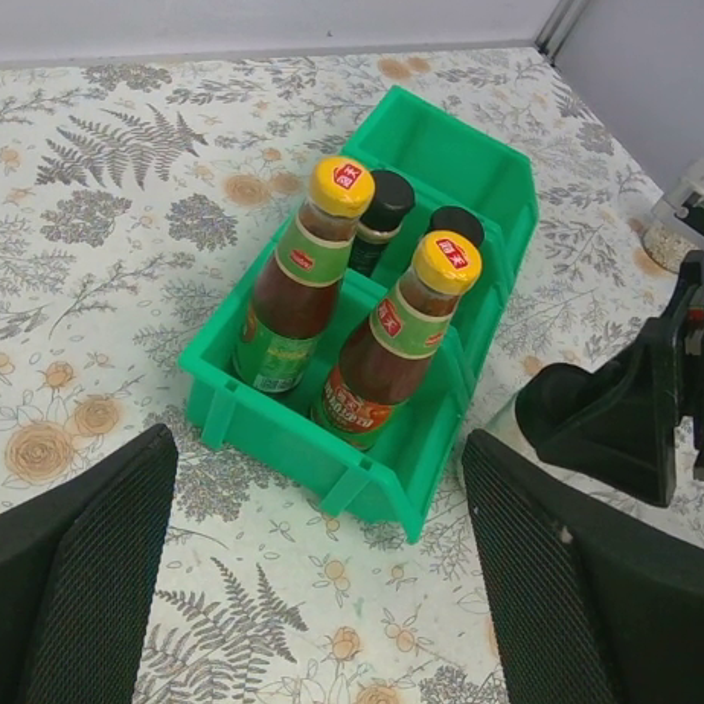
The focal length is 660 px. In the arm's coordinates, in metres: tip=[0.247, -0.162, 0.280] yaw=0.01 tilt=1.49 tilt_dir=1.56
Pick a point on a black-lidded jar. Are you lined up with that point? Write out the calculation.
Black-lidded jar: at (392, 198)
Spot straight below the gripper: (192, 659)
Offset right in the image ~ 0.094 m
Offset up in the image ~ 0.287 m
Image right, in the arm's axes = (cos(yaw), sin(yaw)) = (cos(0.01), sin(0.01)) = (1.000, 0.010)
Image up, in the arm's axes = (-sin(yaw), cos(yaw)) = (-0.010, 1.000)
Move = offset right * image right + offset up * image up = 0.094 * (1.000, 0.010) + 0.287 * (-0.010, 1.000) = (0.091, 0.288) m
Target = tip + move = (0.247, -0.162) + (0.091, 0.288) = (0.338, 0.126) m
Length of the move = sqrt(0.091**2 + 0.288**2) = 0.302 m
Lined up (within 0.02 m)? 0.302 >= 0.02, so no
